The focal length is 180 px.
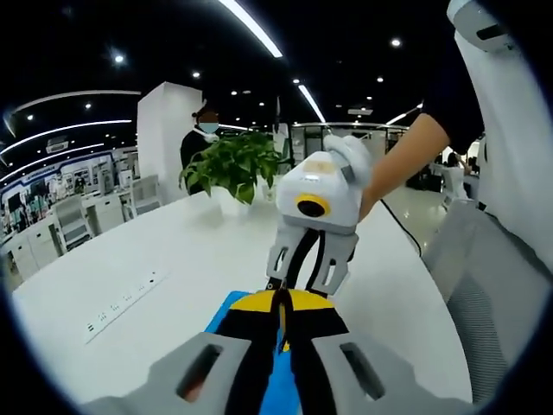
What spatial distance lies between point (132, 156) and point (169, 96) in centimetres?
304.4

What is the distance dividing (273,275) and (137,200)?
2667 mm

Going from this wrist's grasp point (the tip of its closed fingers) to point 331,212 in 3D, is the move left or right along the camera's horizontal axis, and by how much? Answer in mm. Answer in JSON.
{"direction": "right", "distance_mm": 37}

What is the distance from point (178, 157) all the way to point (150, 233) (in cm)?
278.7

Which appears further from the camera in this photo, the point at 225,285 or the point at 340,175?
the point at 225,285

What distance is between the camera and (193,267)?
14.77 inches

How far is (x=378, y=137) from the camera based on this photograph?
4993mm

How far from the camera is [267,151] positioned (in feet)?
2.175

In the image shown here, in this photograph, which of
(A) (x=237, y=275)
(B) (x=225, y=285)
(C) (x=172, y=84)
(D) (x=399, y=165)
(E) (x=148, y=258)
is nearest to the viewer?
(D) (x=399, y=165)

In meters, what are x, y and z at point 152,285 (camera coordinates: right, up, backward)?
(-0.274, -0.167, -0.294)

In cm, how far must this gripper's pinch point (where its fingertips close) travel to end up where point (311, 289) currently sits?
4.6

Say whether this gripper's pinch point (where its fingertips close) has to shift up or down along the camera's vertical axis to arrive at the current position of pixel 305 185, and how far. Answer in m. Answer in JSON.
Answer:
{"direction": "up", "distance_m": 0.075}

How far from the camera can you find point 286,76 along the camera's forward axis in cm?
322.4

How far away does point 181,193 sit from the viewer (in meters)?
2.759

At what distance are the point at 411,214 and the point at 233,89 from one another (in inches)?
185.28

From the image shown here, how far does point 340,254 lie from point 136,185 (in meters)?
2.627

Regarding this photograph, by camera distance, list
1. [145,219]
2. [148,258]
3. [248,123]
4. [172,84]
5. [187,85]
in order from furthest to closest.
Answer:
[248,123] > [187,85] > [172,84] > [145,219] > [148,258]

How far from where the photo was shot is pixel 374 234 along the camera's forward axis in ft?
1.573

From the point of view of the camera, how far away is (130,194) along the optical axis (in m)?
1.885

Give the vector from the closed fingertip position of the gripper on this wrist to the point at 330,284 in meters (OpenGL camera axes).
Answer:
(0.041, -0.010, -0.033)

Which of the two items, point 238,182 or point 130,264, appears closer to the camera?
point 130,264

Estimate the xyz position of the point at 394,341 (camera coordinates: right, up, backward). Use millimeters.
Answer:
(157, -184, -162)

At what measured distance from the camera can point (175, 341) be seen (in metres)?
0.181

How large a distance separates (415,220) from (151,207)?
427.0 centimetres

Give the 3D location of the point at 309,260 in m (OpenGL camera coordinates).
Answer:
(0.066, -0.118, -0.393)

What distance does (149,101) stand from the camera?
2352 millimetres

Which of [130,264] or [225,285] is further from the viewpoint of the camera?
[130,264]
